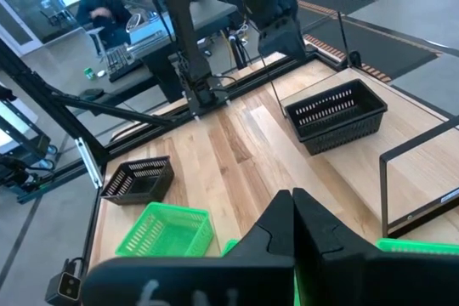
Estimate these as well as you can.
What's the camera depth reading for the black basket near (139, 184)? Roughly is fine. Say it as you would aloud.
seven hundred one millimetres
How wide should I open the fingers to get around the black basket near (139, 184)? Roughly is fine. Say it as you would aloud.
one hundred seventy-two millimetres
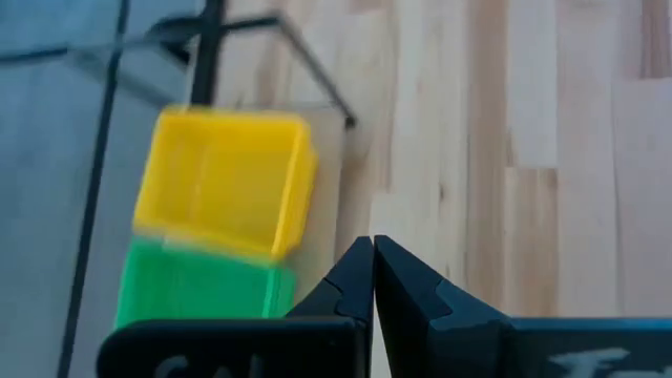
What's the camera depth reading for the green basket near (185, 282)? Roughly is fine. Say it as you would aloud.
three hundred thirty-nine millimetres
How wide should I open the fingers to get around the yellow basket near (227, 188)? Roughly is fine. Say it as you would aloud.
one hundred fifty-five millimetres
